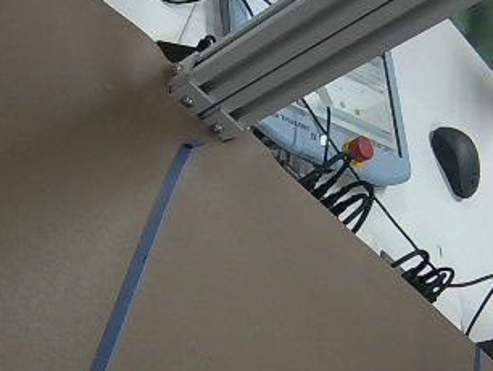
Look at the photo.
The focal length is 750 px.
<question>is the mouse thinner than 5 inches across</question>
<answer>yes</answer>
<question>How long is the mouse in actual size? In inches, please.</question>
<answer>3.9 inches</answer>
